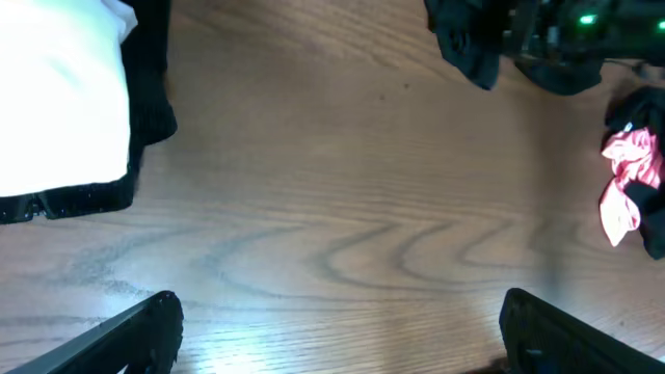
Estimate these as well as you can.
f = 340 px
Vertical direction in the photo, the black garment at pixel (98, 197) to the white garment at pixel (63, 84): up.
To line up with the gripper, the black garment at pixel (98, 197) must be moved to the right in this image.
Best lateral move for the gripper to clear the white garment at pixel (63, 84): right.
